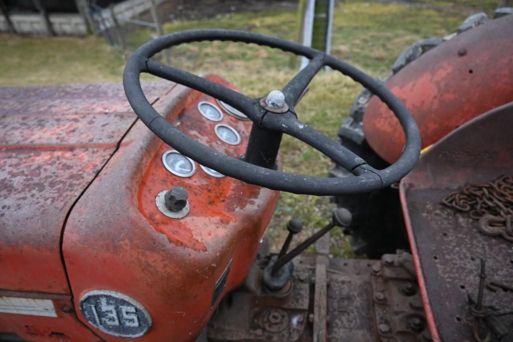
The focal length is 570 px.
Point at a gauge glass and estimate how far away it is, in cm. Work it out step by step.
Position in the image: (178, 164)
Edge pixels: (162, 154), (194, 172)
Size in pixels = sqrt((194 - 162)**2 + (172 - 154)**2) = 37 px
Actual size ~ 5.5 cm
Depth = focal length * actual size / size in pixels = 570 * 5.5 / 37 = 84.7 cm
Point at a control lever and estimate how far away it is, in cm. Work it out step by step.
Position in the image: (284, 260)
Edge pixels: (263, 284), (343, 208)
Size in pixels = sqrt((343 - 263)**2 + (284 - 208)**2) = 110 px
Actual size ~ 18.9 cm
Depth = focal length * actual size / size in pixels = 570 * 18.9 / 110 = 97.9 cm
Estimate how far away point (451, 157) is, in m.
0.990
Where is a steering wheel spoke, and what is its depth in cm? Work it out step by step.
Position in the image: (208, 88)
Edge pixels: (146, 62), (263, 111)
Size in pixels = sqrt((263 - 146)**2 + (111 - 62)**2) = 127 px
Actual size ~ 18.6 cm
Depth = focal length * actual size / size in pixels = 570 * 18.6 / 127 = 83.5 cm
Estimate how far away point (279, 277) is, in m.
0.986
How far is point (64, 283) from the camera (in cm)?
76.3
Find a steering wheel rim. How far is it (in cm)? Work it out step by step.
Position in the image: (266, 117)
Edge pixels: (125, 70), (414, 162)
Size in pixels = sqrt((414 - 125)**2 + (162 - 70)**2) = 303 px
Actual size ~ 40.9 cm
Depth = focal length * actual size / size in pixels = 570 * 40.9 / 303 = 76.9 cm
